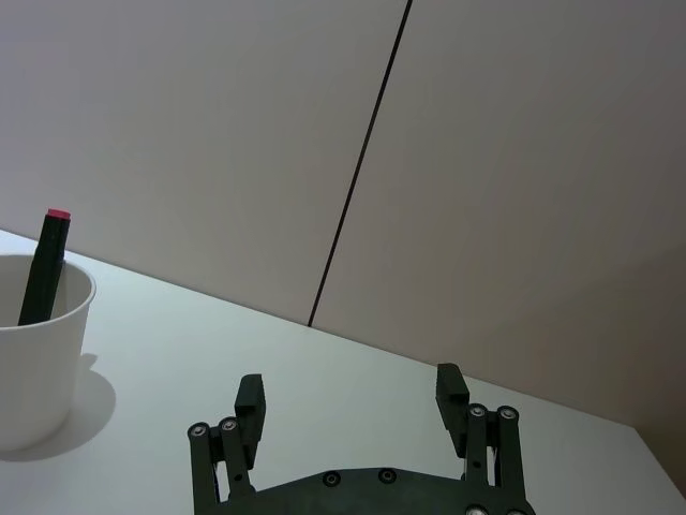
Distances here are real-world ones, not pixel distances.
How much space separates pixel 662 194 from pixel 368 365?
1.155ft

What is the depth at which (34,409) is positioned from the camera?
10.91 inches

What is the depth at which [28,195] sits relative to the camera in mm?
499

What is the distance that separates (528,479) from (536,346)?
0.502 feet

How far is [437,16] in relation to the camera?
379mm

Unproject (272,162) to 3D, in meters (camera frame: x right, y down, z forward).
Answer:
(-0.071, -0.102, 0.452)

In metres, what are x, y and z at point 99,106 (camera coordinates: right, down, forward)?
(-0.257, -0.162, 0.448)

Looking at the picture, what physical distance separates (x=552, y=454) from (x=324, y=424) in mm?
256

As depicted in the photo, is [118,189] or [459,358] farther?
[459,358]

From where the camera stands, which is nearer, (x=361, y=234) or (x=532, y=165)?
(x=532, y=165)

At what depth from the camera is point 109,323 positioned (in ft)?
1.398

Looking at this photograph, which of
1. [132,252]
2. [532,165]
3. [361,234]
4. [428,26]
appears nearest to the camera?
[428,26]

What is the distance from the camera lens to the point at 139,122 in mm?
450

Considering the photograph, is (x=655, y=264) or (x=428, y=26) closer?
(x=428, y=26)

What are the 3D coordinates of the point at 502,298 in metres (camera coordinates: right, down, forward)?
(0.187, 0.047, 0.483)

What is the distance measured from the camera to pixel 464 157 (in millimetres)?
425

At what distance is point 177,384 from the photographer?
1.264 feet

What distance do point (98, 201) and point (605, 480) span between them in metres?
0.640

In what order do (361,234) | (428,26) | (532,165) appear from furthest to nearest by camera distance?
1. (361,234)
2. (532,165)
3. (428,26)

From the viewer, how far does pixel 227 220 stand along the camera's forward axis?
1.590ft

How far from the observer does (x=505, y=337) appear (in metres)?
0.503

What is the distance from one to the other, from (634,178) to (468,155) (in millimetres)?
163

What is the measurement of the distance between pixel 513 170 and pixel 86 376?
444 mm
